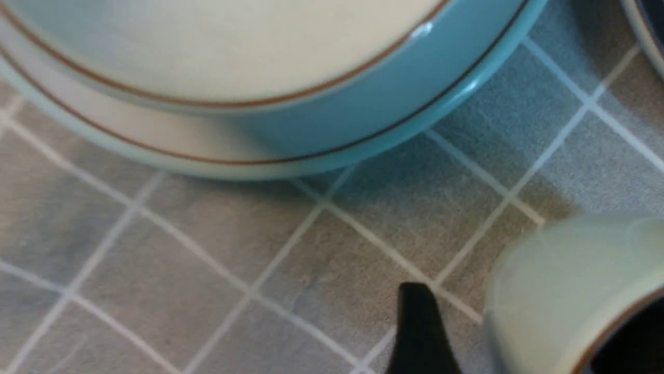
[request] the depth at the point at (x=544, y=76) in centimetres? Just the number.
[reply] 15.0
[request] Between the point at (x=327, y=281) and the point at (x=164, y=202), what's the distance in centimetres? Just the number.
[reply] 6.1
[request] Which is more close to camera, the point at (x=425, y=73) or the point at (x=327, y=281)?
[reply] point at (x=425, y=73)
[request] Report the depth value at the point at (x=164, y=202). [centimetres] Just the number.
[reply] 15.6
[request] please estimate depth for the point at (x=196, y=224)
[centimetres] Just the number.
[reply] 15.8
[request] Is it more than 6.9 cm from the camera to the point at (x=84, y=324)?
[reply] yes
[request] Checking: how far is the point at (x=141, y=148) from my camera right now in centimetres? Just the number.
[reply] 14.1
